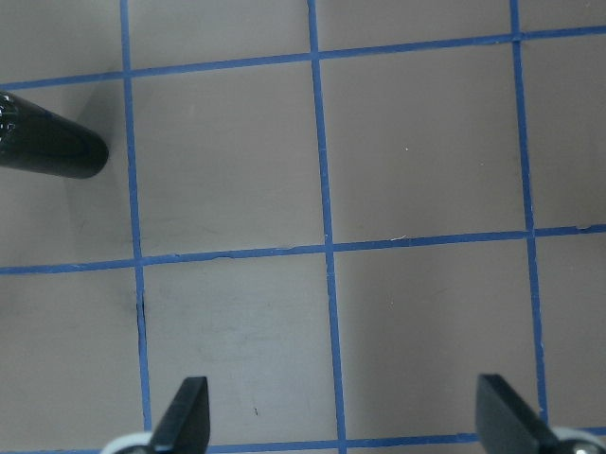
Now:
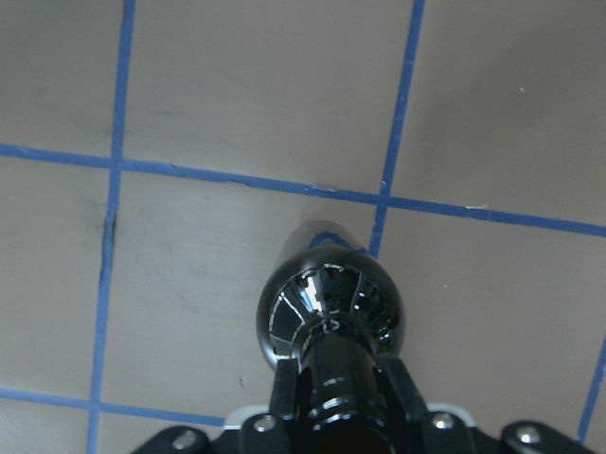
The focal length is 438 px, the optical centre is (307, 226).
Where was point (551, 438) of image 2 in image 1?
on the gripper
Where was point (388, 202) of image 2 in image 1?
[333, 249]
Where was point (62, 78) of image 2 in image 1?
[95, 213]
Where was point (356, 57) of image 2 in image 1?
[286, 154]
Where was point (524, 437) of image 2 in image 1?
on the gripper
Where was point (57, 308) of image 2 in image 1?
[111, 377]
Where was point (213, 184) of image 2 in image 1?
[206, 262]
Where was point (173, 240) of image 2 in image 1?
[186, 308]
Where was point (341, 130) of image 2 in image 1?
[287, 205]
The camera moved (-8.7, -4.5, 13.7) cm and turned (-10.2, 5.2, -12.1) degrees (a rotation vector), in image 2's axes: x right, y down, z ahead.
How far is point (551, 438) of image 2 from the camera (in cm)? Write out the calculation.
Match in image 1: it moves with the camera, so can't triangulate
Estimated depth ~ 10.4 cm
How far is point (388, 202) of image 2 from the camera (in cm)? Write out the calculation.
Match in image 1: (333, 249)
Lens distortion: small
With the camera's turn undone = (333, 249) rotated by (10.2, -5.2, 12.1) degrees = (296, 172)
Shift in x = 296 - 388 = -92 px
Pixels from centre = 296 - 307 = -11 px
Depth = (focal length * move right - pixels from centre * move ahead) / shift = (438 * (-8.7) - (-11) * 13.7) / (-92) = (-3810.6 - (-150.7)) / (-92) = -3659.9 / (-92) = 39.8 cm
